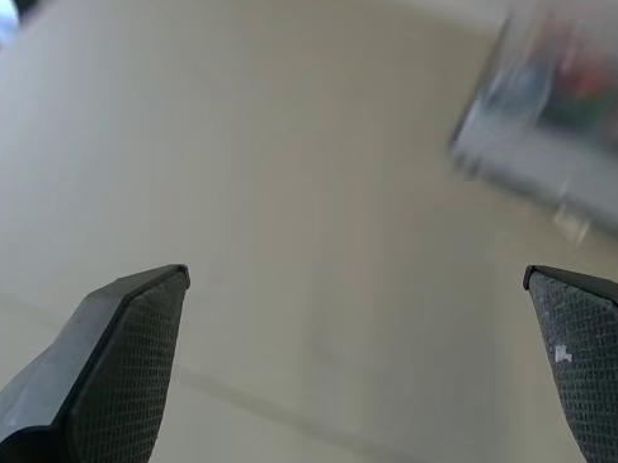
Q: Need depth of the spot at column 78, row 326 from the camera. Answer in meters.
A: 0.071 m.
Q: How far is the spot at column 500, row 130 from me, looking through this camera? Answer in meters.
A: The camera is 0.417 m from the spot at column 500, row 130.
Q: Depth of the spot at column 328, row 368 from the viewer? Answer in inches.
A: Around 11.6 in.
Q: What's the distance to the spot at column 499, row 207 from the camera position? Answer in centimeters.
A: Looks like 39.4 cm.
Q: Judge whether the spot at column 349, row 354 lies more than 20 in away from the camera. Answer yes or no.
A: No
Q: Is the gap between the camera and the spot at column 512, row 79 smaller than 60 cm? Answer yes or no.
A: Yes
